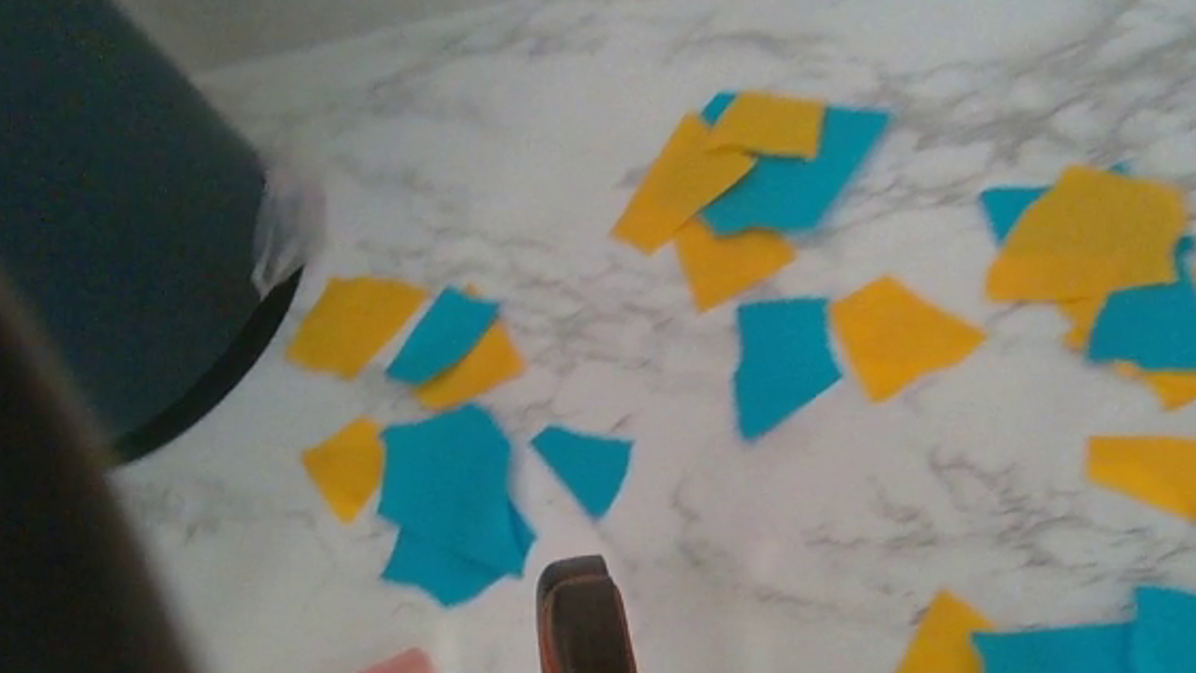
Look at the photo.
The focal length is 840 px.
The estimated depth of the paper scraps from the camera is 14 in.
